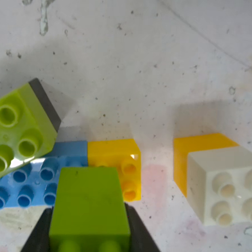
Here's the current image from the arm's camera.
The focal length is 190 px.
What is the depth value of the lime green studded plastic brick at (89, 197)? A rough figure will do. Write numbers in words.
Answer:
Four inches.
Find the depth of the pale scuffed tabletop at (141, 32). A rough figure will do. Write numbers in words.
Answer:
Four inches.
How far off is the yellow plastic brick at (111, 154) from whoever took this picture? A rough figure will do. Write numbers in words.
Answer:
Five inches.
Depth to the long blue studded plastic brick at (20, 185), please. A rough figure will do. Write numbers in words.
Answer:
Four inches.
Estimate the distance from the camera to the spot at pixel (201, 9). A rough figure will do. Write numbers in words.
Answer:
Five inches.
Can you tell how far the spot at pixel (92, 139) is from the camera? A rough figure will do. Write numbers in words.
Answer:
Five inches.
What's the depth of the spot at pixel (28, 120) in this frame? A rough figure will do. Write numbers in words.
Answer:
Three inches.
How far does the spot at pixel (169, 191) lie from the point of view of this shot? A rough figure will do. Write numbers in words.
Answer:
Six inches.
